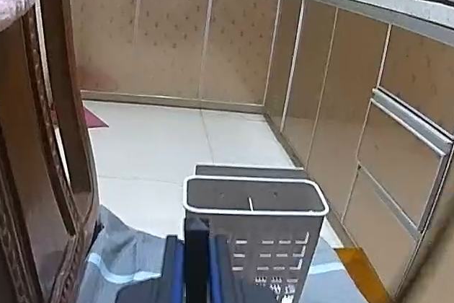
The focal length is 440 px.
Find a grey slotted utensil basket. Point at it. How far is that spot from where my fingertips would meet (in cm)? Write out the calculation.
Where the fingertips would meet: at (192, 253), depth ~ 13.1 cm
Grey slotted utensil basket: at (254, 212), depth ~ 41.9 cm
Ahead = object depth - fingertip depth = 41.9 - 13.1 = 28.8 cm
Right of the fingertips ~ 5.9 cm
Down from the fingertips ~ 3.7 cm
Straight-line distance = sqrt(ahead**2 + right**2 + down**2) = sqrt(28.8**2 + 5.9**2 + 3.7**2) = 29.6 cm
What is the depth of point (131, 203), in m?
1.517
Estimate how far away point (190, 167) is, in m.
1.840
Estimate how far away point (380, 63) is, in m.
1.222
